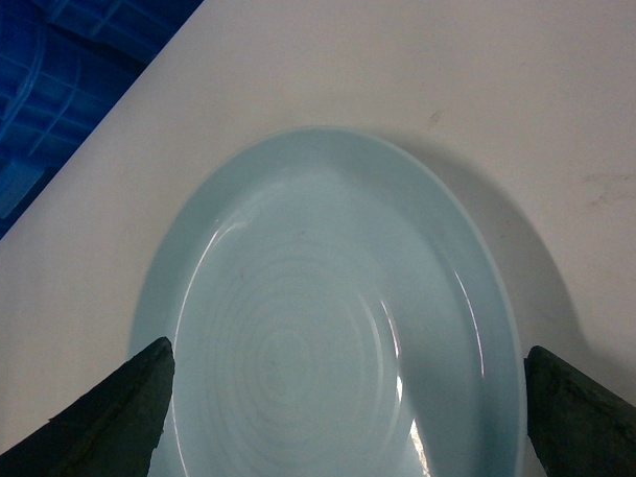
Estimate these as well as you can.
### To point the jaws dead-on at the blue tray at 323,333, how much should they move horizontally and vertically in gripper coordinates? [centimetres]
Left by 0.4cm / down by 3.1cm.

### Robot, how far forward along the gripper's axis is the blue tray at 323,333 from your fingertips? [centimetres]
4.4cm.

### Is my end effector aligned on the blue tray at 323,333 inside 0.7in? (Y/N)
N.

